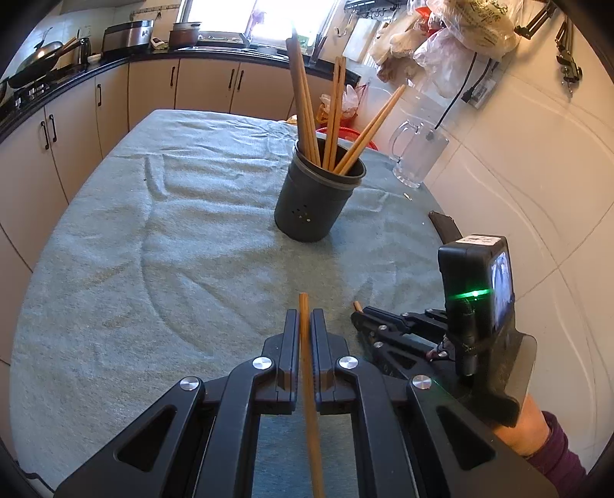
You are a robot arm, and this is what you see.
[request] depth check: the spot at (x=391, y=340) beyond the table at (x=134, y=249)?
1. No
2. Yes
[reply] 1.
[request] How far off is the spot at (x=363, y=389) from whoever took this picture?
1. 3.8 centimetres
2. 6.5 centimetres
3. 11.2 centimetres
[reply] 2.
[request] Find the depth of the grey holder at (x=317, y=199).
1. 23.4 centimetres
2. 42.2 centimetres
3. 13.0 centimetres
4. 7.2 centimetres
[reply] 1.
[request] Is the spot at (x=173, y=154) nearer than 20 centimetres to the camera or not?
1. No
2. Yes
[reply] 1.
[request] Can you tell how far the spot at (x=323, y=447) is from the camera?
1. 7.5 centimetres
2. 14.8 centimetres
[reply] 2.
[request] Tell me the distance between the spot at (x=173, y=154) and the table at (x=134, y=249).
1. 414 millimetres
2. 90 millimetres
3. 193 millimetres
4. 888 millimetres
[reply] 3.
